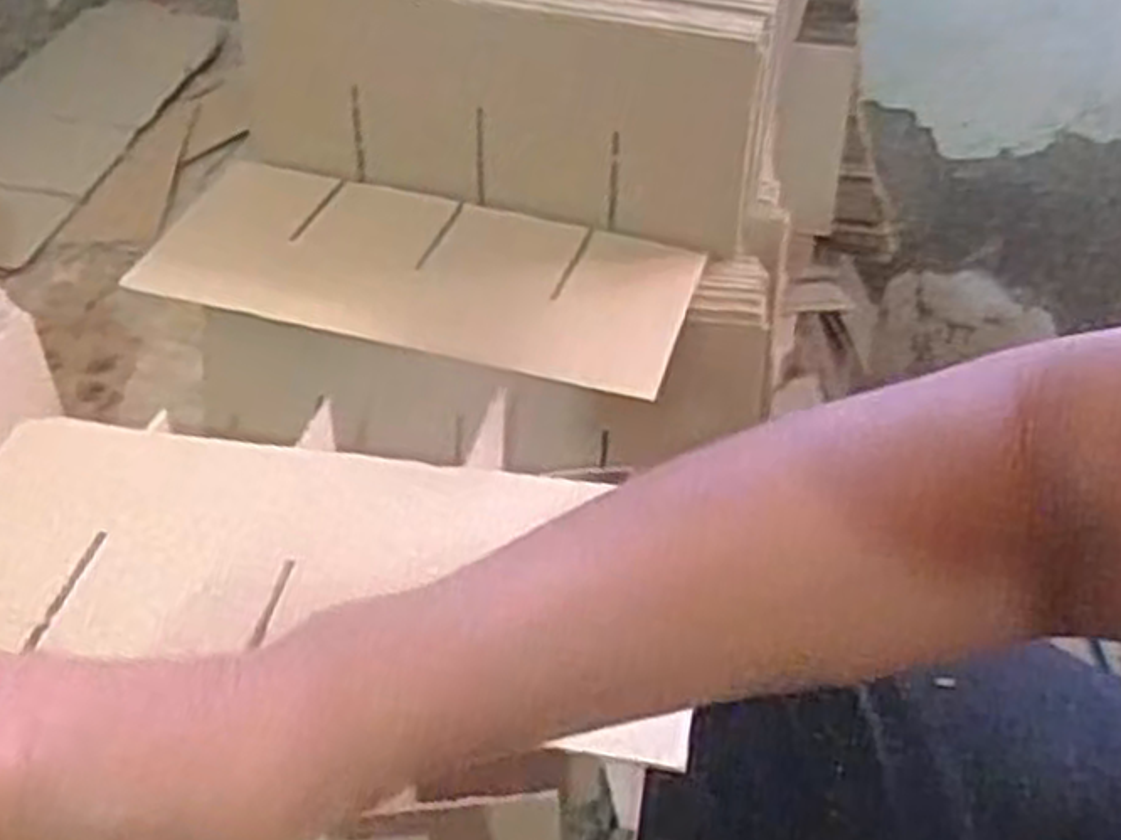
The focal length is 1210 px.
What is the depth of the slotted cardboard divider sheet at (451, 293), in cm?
70.7
